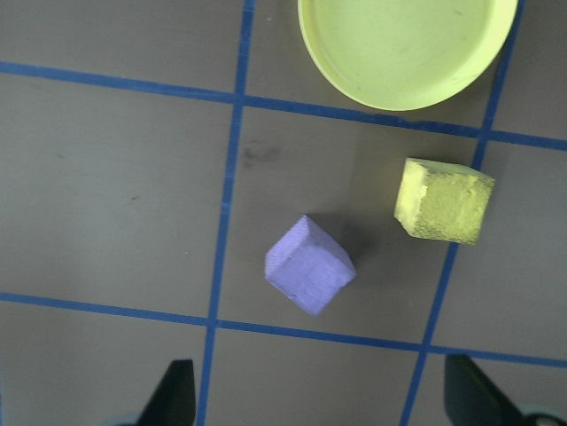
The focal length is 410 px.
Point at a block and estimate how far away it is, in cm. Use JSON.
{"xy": [307, 265], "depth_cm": 37.0}
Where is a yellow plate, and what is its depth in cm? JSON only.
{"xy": [396, 55], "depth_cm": 37.2}
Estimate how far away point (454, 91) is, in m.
0.364
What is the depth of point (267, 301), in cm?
44.5
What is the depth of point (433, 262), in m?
0.431
